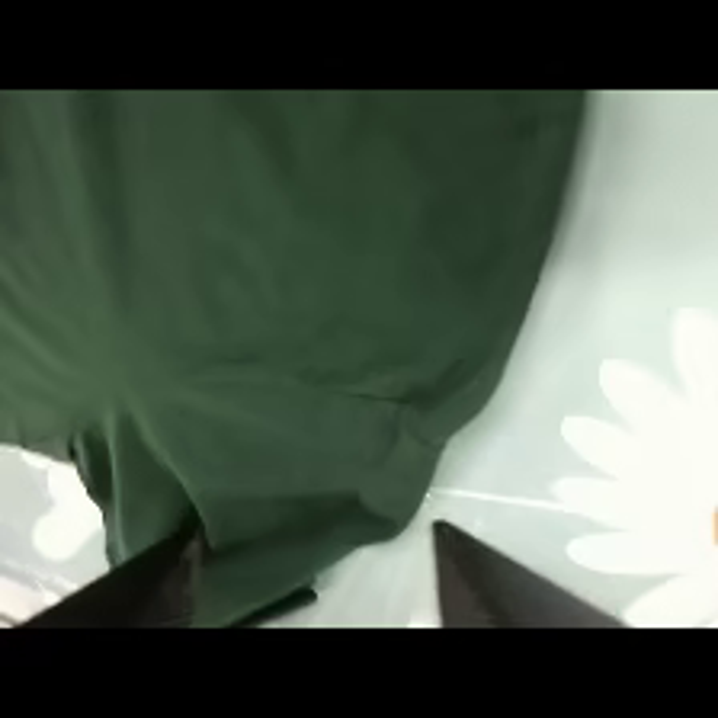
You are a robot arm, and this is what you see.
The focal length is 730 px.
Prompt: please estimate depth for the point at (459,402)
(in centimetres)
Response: 22.3 centimetres

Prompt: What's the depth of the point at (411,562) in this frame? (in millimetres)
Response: 284 millimetres

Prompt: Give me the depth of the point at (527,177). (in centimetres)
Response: 18.2 centimetres

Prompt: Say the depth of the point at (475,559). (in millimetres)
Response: 165 millimetres

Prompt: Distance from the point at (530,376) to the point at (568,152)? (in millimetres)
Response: 63 millimetres

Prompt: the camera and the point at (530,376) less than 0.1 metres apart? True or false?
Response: false

